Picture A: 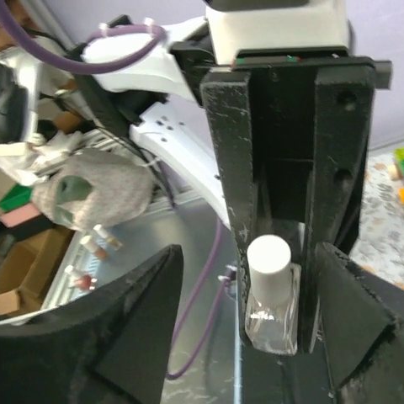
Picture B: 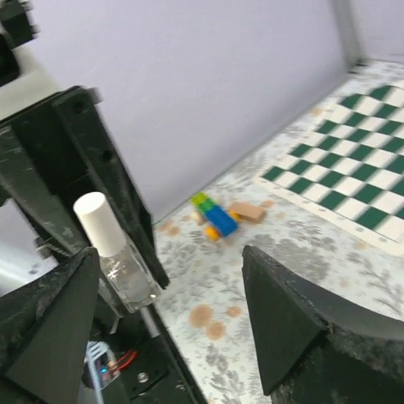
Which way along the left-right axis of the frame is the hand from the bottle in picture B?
right

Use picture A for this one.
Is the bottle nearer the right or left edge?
right

